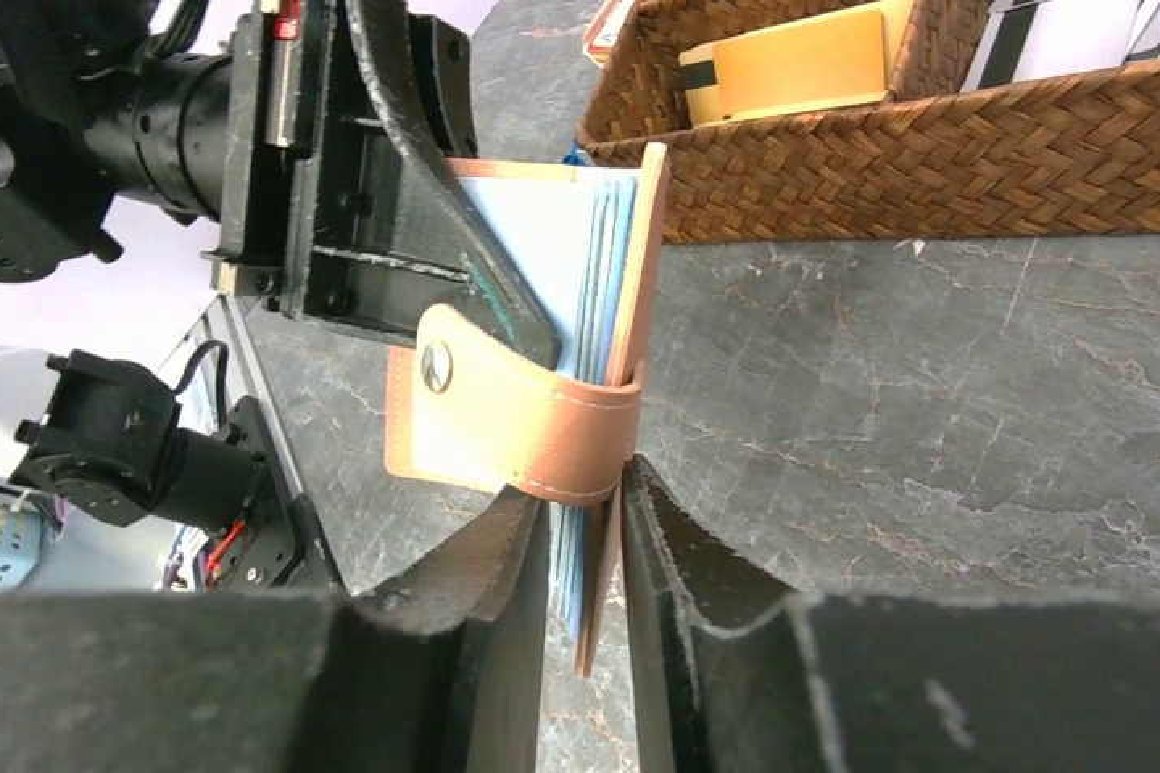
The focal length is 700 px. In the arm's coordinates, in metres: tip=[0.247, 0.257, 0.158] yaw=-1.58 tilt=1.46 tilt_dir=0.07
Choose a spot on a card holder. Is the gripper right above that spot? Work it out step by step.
Card holder: pixel (532, 430)
Spot straight below the gripper: (585, 466)
Offset right in the picture ≈ 0.014 m (measured parallel to the ground, though from here the point appears left of the landing spot)
Offset up in the picture ≈ -0.012 m (measured parallel to the ground, though from here the point appears above the landing spot)
Picture right, in the arm's axes = (cos(yaw), sin(yaw)) = (cos(-1.58), sin(-1.58)) = (-0.009, -1.000)
Picture up, in the arm's axes = (-sin(yaw), cos(yaw)) = (1.000, -0.009)
Move = offset right * picture right + offset up * picture up = 0.014 * (-0.009, -1.000) + (-0.012) * (1.000, -0.009) = (-0.012, -0.014) m
New position = tip + move = (0.247, 0.257) + (-0.012, -0.014) = (0.235, 0.243) m
Distance to move = sqrt((-0.012)^2 + (-0.014)^2) = 0.018 m
Lined up (within 0.02 m)? 0.018 < 0.02, so yes
